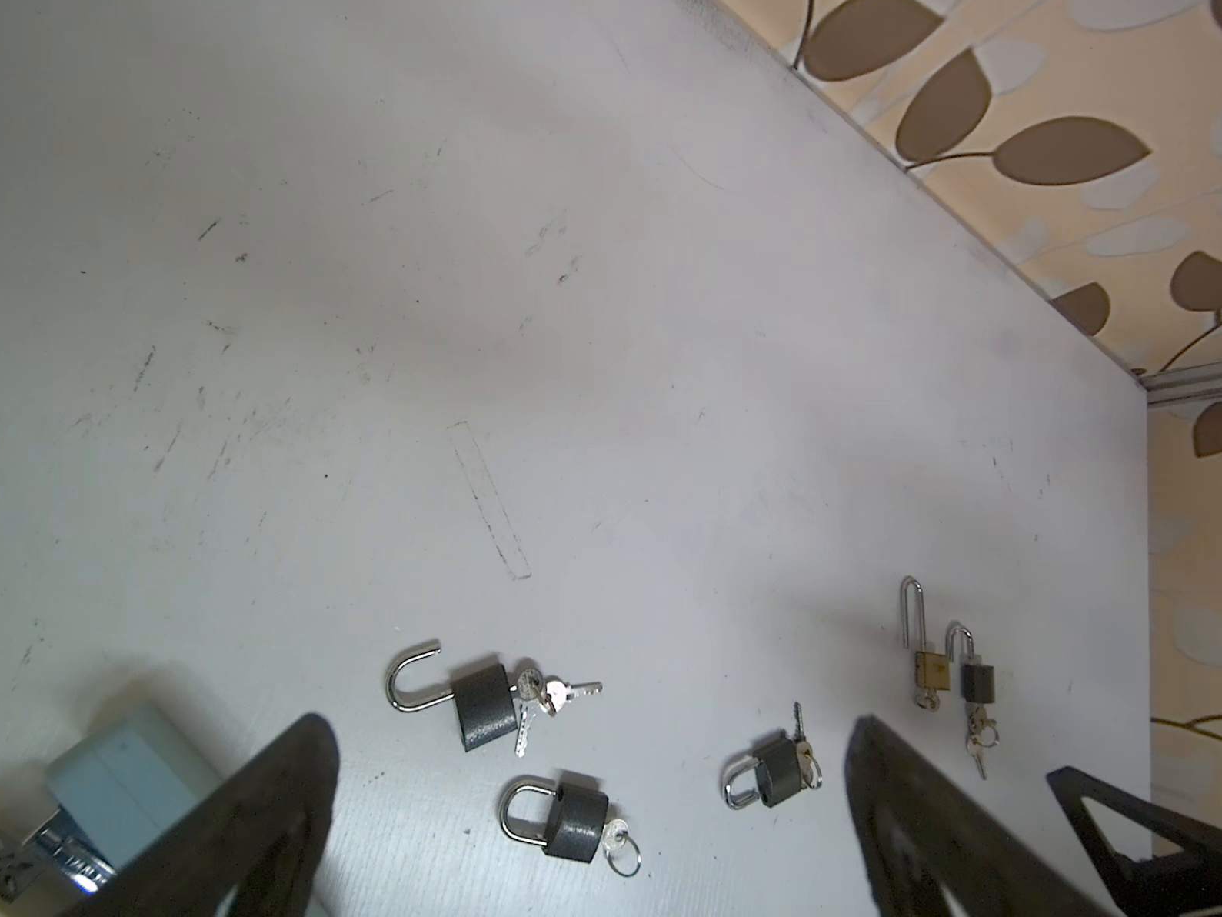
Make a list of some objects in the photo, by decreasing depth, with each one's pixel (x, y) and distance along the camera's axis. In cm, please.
1. brass padlock: [932, 675]; 41.2 cm
2. black padlock: [778, 777]; 33.3 cm
3. silver key: [556, 693]; 29.0 cm
4. silver key: [528, 688]; 28.3 cm
5. black padlock: [574, 828]; 27.3 cm
6. black padlock: [482, 698]; 26.2 cm
7. light blue power adapter: [117, 791]; 18.3 cm

